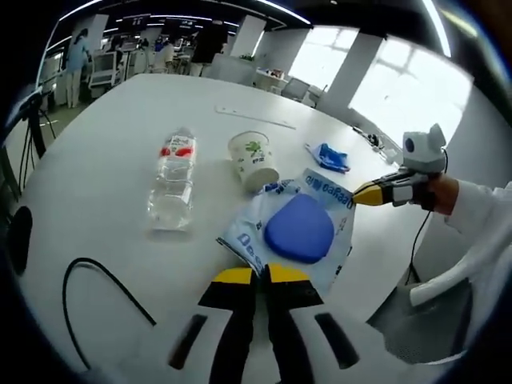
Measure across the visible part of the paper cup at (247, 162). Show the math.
Physical span ≈ 5.9 cm
Edges: (233, 167), (271, 155)
Span in the image = √((271 - 233)² + (167 - 155)²) = 40 px
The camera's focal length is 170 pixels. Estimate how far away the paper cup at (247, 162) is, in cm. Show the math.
Distance from the camera = focal length × physical span / span in the image = 170 × 5.9 / 40 = 25.1 cm
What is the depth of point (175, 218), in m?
0.17
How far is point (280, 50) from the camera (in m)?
3.94
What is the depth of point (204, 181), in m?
0.24
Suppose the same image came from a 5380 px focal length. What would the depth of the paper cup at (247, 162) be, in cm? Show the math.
Distance from the camera = focal length × physical span / span in the image = 5380 × 5.9 / 40 = 793.6 cm
